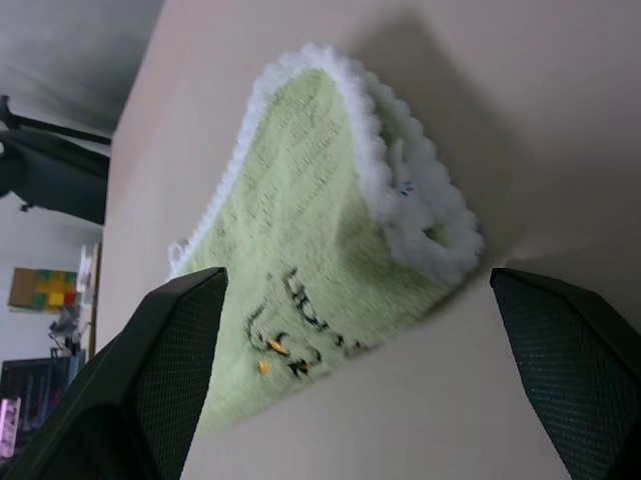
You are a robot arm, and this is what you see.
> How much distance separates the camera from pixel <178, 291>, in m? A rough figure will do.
0.08 meters.
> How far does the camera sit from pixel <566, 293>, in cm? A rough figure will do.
7 centimeters.
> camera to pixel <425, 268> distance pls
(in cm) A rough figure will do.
10 centimeters.
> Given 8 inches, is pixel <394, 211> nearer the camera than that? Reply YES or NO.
YES.
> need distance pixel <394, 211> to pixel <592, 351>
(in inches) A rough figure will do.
2 inches.
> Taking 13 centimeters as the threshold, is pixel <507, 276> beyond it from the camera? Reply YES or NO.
NO.
